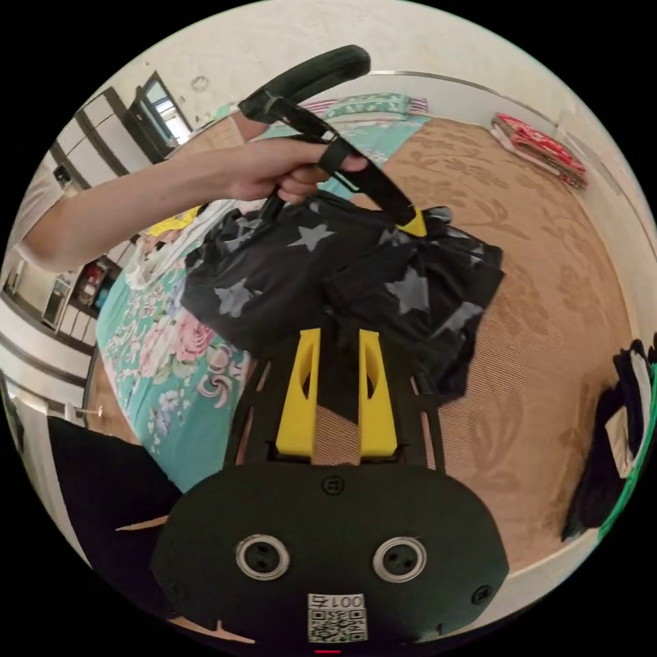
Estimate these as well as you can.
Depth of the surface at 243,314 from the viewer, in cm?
23.7 centimeters.
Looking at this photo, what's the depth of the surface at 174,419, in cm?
21.4 centimeters.
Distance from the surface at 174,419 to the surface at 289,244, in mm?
324 millimeters.
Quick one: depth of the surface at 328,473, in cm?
4.7 centimeters.
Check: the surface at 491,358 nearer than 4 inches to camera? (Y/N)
N.
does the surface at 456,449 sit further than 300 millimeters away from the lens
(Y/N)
N.
